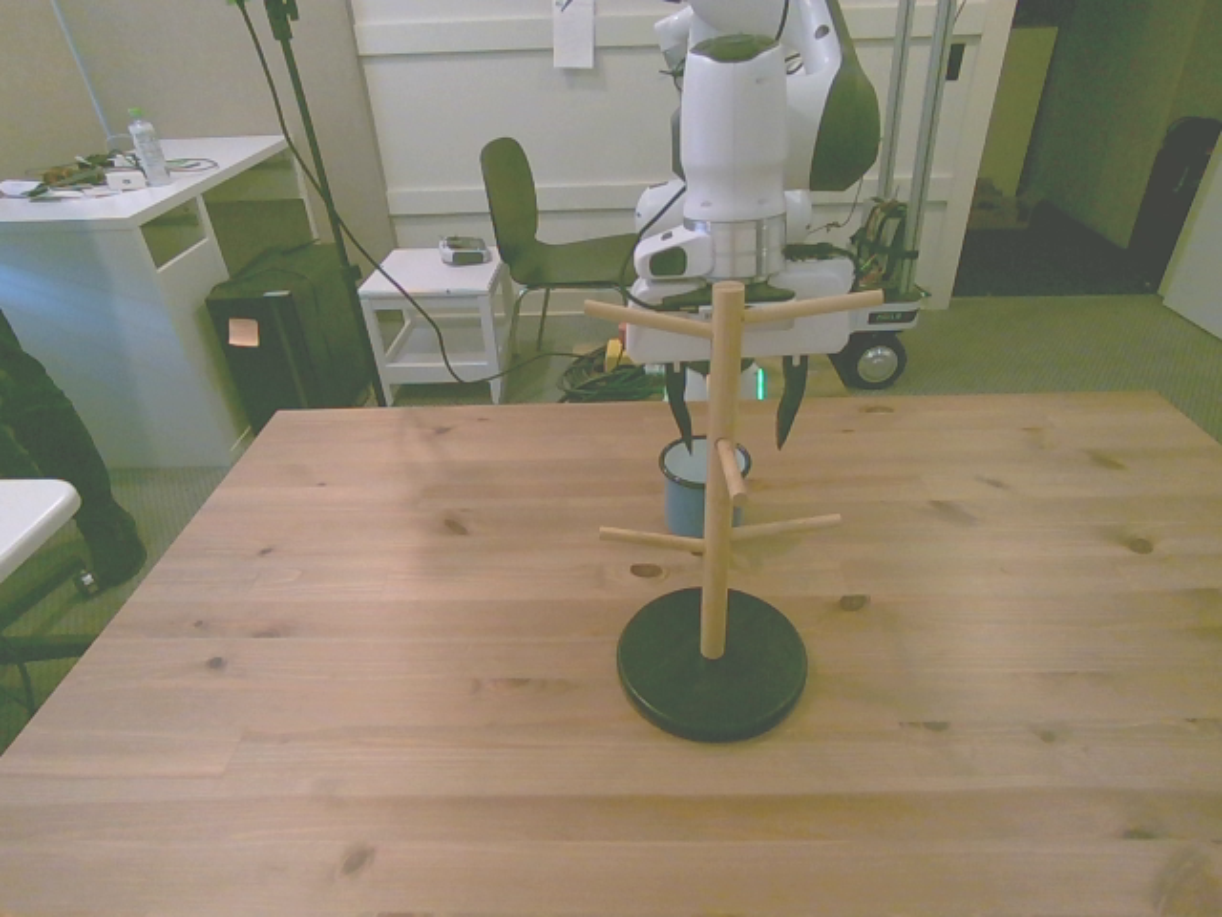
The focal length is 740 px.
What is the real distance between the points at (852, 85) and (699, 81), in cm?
15.2
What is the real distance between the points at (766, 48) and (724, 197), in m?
0.107
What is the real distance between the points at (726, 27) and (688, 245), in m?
0.319
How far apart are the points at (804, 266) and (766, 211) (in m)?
0.074
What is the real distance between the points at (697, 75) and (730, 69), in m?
0.027
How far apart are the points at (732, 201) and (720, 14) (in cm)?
30.0
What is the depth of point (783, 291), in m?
0.635
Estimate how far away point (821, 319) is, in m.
0.645
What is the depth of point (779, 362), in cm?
67.7
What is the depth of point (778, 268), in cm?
61.5
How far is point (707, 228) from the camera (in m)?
0.597
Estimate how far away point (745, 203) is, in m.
0.581
